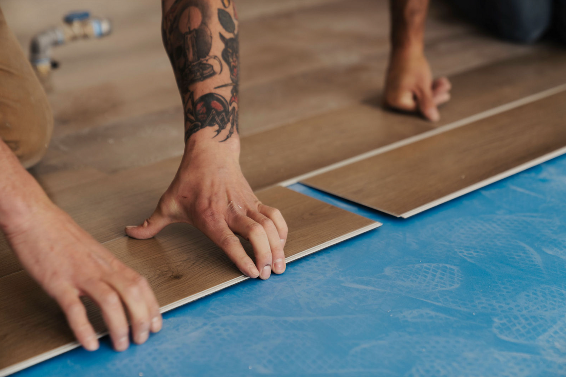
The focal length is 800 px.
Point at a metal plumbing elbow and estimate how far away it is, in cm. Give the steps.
Pixel: (63, 37)
Edges: (29, 60), (107, 18)
Size in the image = √((107 − 29)² + (60 − 18)²) = 89 px
Actual size ≈ 14.0 cm
Depth = focal length × actual size / size in the image = 800 × 14.0 / 89 = 125.8 cm
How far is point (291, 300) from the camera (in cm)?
66.2
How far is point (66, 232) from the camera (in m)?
0.61
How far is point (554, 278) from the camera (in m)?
0.68
